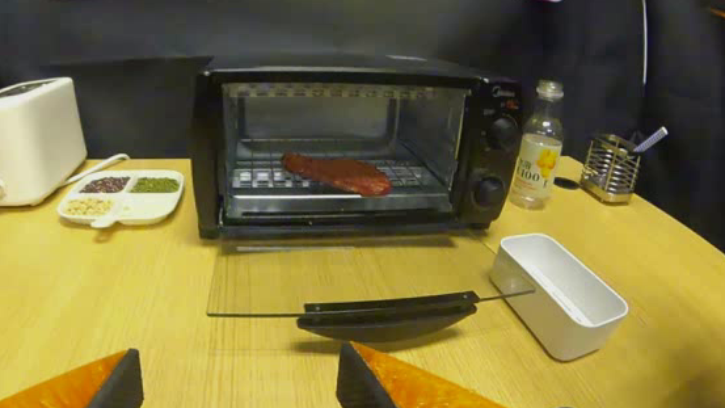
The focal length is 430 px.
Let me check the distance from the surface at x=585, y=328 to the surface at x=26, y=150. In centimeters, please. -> 61.9
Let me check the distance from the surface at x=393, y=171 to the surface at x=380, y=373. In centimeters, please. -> 41.6
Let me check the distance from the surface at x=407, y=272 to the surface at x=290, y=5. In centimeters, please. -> 54.8
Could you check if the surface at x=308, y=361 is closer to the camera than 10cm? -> no
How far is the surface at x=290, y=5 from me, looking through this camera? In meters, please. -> 0.650
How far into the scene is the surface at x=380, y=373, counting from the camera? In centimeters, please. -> 13.2
